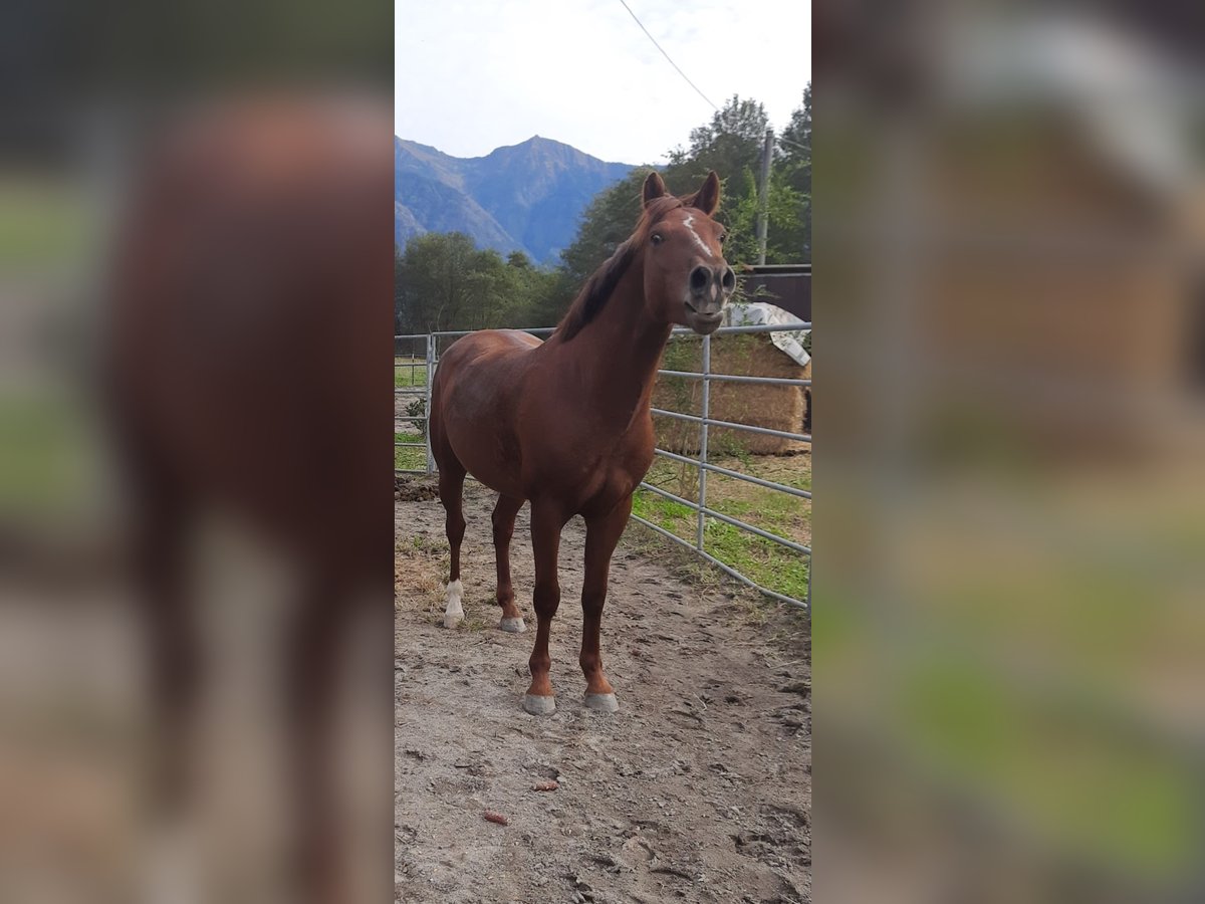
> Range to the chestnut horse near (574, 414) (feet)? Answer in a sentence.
The chestnut horse near (574, 414) sits 11.7 feet from the camera.
